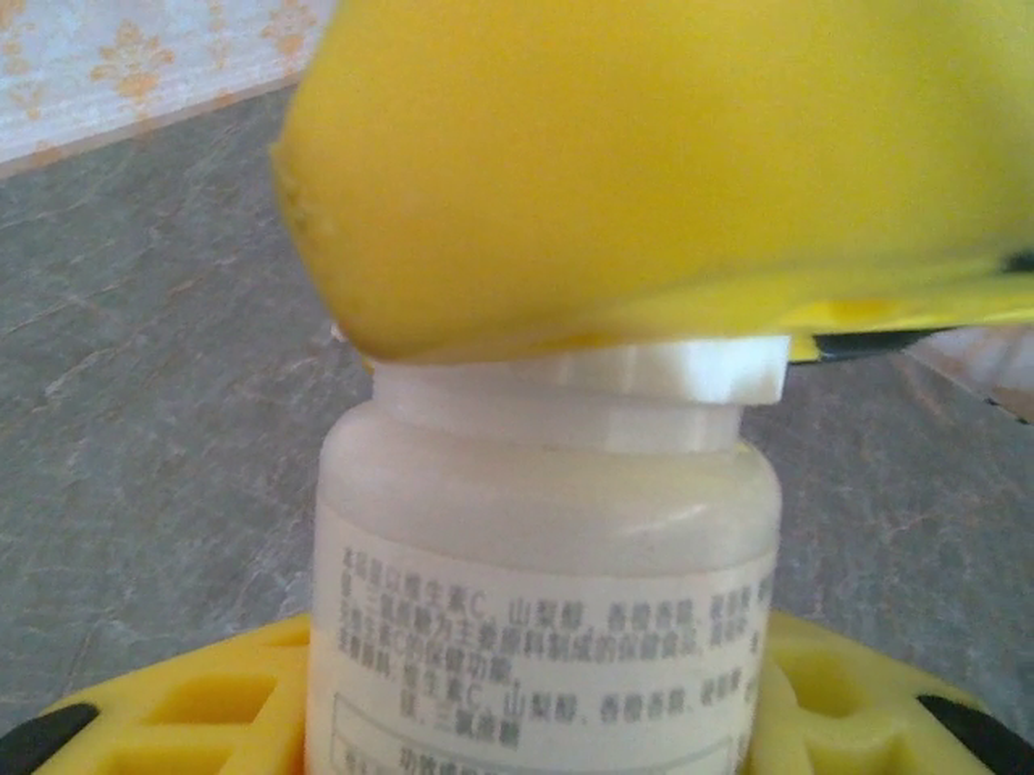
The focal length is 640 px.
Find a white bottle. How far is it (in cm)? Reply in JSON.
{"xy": [546, 533], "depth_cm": 4.9}
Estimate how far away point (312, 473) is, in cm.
32.0
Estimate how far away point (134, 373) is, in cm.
32.7
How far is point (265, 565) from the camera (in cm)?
28.6
